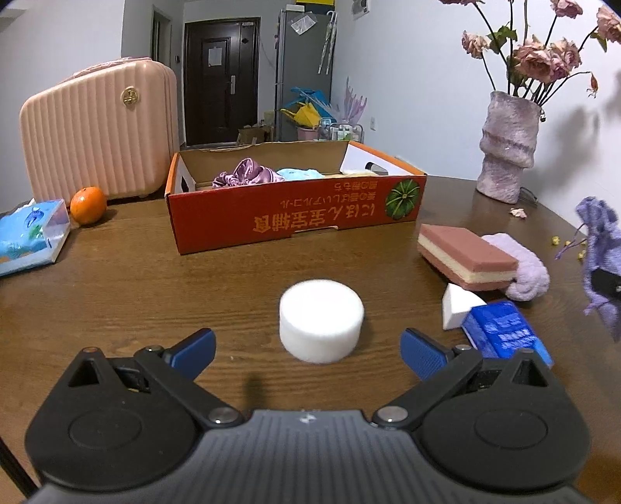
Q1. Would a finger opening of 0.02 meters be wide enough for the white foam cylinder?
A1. No.

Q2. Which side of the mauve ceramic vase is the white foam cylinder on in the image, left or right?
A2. Left.

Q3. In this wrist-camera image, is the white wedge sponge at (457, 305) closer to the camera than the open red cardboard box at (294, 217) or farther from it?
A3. Closer.

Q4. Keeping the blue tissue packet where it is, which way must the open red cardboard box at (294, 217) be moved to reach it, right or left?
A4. Right.

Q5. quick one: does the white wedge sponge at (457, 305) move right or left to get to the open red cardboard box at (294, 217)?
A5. Left.

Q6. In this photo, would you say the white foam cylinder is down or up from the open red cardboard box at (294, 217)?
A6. Down.

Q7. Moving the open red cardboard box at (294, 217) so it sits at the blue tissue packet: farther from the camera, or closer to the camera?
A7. Closer.

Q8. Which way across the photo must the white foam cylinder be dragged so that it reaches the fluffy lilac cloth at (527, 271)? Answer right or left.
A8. Right.

